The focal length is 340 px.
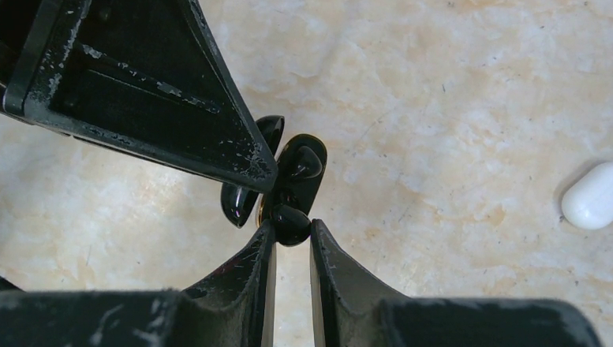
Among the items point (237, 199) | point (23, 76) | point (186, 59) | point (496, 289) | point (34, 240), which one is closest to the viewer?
point (23, 76)

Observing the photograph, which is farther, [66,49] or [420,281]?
[420,281]

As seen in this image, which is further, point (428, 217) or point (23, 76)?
point (428, 217)

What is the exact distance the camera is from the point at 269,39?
0.33 m

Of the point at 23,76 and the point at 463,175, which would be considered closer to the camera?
the point at 23,76

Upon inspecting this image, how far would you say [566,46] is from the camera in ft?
1.05

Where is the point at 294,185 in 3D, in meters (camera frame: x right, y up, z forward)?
(-0.005, -0.006, 0.156)

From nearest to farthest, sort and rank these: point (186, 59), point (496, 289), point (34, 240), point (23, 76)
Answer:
1. point (23, 76)
2. point (186, 59)
3. point (496, 289)
4. point (34, 240)

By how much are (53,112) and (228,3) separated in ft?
0.95

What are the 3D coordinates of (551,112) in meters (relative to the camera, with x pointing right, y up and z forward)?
(0.227, 0.056, 0.314)

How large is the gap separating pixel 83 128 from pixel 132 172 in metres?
0.25

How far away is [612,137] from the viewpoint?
1.014ft

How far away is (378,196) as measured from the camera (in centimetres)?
31.2

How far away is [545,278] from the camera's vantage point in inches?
11.73

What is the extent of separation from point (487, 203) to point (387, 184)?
0.09 metres

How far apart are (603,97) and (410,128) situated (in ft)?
0.59

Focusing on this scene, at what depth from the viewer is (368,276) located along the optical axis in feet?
0.28

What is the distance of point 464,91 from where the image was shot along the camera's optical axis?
1.048 feet

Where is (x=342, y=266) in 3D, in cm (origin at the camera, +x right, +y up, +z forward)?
(1.0, -2.5, 9.2)

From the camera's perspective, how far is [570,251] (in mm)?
300

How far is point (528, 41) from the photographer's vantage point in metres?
0.32

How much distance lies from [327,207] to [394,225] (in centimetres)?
6.3

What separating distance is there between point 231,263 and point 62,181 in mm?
316
